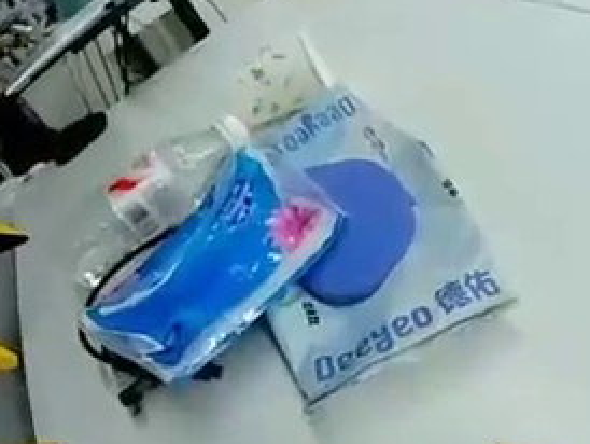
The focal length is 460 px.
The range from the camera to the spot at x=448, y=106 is 30.9 centimeters.
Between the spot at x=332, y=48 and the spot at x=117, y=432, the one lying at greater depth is the spot at x=332, y=48.
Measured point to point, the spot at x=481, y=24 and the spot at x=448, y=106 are 13.8 centimeters apart.
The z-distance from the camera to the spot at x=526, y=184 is 23.3 centimeters.
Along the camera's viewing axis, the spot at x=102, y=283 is 29.0 centimeters out.
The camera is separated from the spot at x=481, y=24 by 37.4 centimeters.
